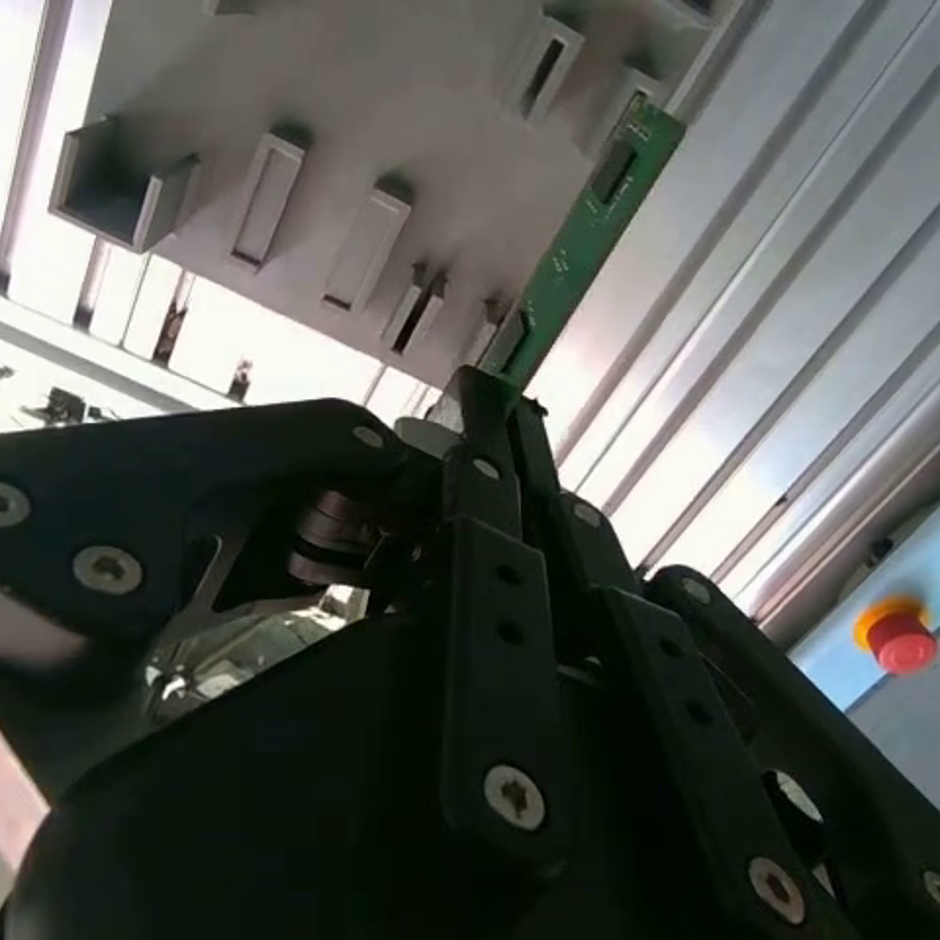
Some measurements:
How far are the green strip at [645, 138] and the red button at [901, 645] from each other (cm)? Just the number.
33.2
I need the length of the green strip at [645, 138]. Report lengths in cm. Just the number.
6.0
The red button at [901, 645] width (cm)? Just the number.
2.8
